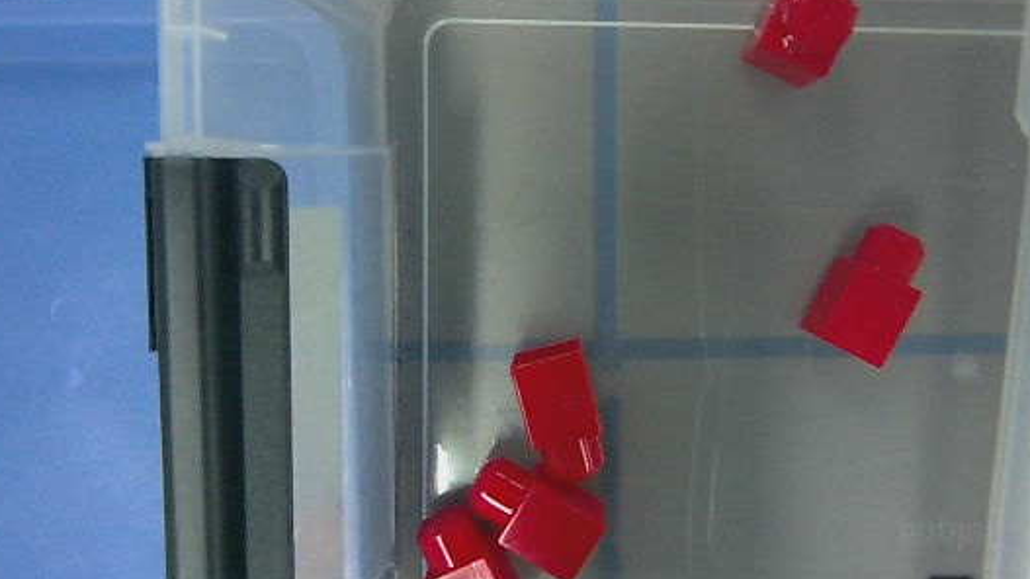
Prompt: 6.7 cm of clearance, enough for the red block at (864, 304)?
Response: Yep.

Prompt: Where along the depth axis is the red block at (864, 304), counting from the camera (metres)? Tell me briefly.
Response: From the viewpoint of this photo, the red block at (864, 304) is 0.373 m away.

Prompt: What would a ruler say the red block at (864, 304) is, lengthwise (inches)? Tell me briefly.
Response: The real-world length of the red block at (864, 304) comes to approximately 2.2 in.

